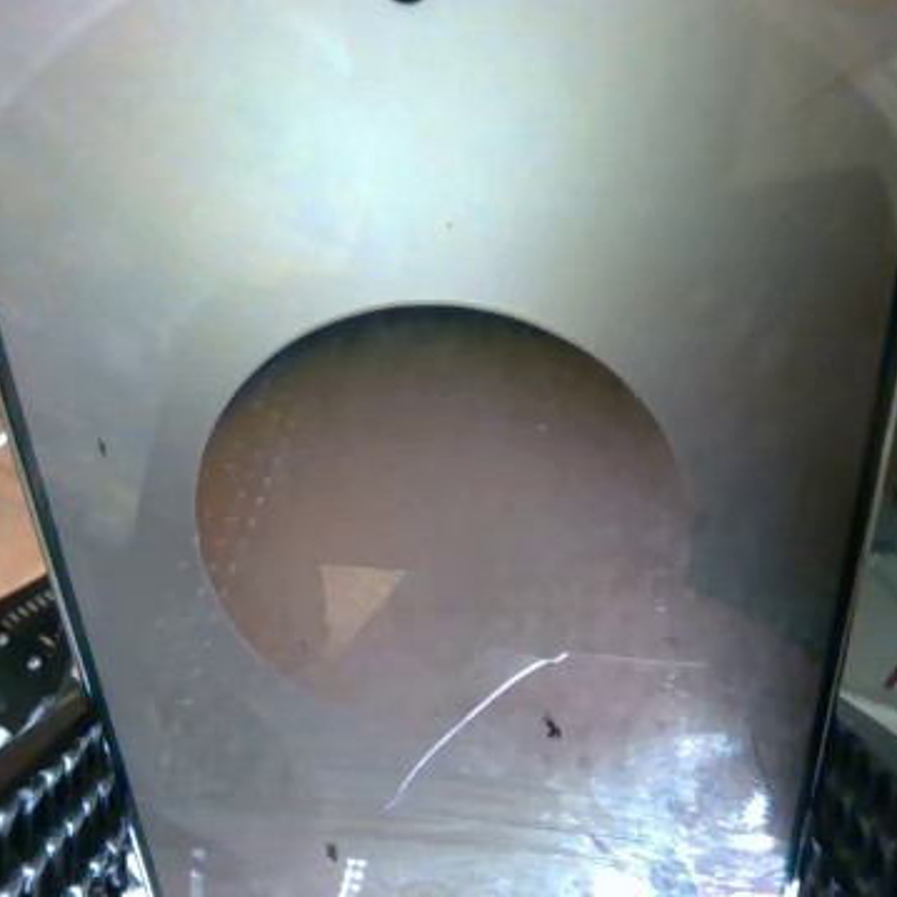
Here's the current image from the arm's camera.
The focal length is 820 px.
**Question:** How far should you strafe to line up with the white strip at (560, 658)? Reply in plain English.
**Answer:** I'd say 1.0 cm to the right.

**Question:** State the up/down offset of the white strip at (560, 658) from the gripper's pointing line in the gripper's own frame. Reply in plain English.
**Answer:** Looks like 1.1 cm up.

